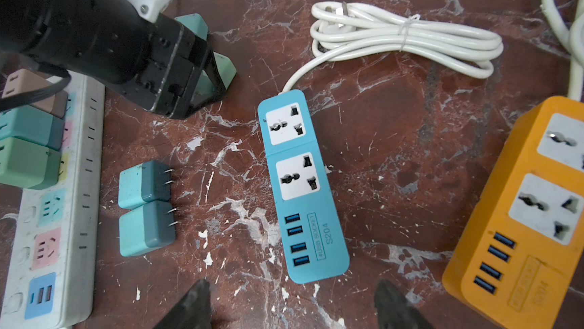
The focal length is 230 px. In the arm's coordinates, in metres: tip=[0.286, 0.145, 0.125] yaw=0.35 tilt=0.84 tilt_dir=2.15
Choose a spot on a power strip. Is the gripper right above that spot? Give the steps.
Power strip: pixel (317, 258)
Spot straight below the gripper: (319, 271)
Offset right in the picture ≈ 0.000 m
Offset up in the picture ≈ 0.008 m
Picture right, in the arm's axes = (cos(yaw), sin(yaw)) = (cos(0.35), sin(0.35)) = (0.939, 0.343)
Picture up, in the arm's axes = (-sin(yaw), cos(yaw)) = (-0.343, 0.939)
Move = offset right · picture right + offset up · picture up = 0.000 · (0.939, 0.343) + 0.008 · (-0.343, 0.939) = (-0.003, 0.008) m
Target = tip + move = (0.286, 0.145) + (-0.003, 0.008) = (0.283, 0.153) m
Length of the move = √((-0.003)² + 0.008²) = 0.009 m
Lined up (within 0.02 m)? 0.009 < 0.02, so yes
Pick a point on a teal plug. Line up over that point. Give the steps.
Teal plug: pixel (146, 226)
Spot straight below the gripper: (319, 271)
Offset right in the picture ≈ -0.168 m
Offset up in the picture ≈ 0.033 m
Picture right, in the arm's axes = (cos(yaw), sin(yaw)) = (cos(0.35), sin(0.35)) = (0.939, 0.343)
Picture up, in the arm's axes = (-sin(yaw), cos(yaw)) = (-0.343, 0.939)
Move = offset right · picture right + offset up · picture up = -0.168 · (0.939, 0.343) + 0.033 · (-0.343, 0.939) = (-0.169, -0.027) m
Target = tip + move = (0.286, 0.145) + (-0.169, -0.027) = (0.117, 0.118) m
Length of the move = √((-0.169)² + (-0.027)²) = 0.171 m
Lined up already (within 0.02 m)? 0.171 ≥ 0.02, so no
